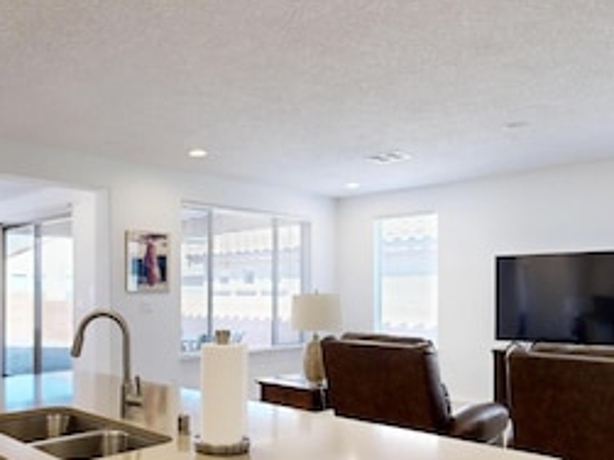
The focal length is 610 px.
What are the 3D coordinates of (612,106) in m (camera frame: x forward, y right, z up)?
(4.54, 1.89, 0.76)

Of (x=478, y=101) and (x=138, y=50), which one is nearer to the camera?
(x=138, y=50)

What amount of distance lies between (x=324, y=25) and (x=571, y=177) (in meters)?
4.32

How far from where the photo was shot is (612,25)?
3.22 metres

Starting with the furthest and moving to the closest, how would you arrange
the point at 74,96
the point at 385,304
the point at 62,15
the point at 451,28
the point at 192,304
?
the point at 385,304 > the point at 192,304 > the point at 74,96 > the point at 451,28 > the point at 62,15

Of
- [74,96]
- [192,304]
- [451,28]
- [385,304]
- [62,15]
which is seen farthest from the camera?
[385,304]

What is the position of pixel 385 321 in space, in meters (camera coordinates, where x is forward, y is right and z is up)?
(7.74, 0.87, -1.16)

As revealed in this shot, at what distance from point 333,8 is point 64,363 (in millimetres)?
5705

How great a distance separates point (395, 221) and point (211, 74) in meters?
4.63

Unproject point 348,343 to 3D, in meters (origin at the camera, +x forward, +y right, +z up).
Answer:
(3.48, 0.20, -0.65)

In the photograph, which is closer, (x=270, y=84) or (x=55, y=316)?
(x=270, y=84)

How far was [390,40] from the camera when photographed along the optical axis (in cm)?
320

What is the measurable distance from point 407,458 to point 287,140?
148 inches

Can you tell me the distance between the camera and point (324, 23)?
9.68 feet

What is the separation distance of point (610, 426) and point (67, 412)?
232 cm

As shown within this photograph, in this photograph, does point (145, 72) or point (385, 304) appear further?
point (385, 304)

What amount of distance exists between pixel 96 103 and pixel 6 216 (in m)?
4.42

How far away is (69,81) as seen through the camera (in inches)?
136

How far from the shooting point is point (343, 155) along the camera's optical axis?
5.71 meters

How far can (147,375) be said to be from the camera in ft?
18.5

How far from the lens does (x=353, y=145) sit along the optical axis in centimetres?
534

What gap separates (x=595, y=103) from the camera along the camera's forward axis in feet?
14.6

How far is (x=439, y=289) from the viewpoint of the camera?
725cm
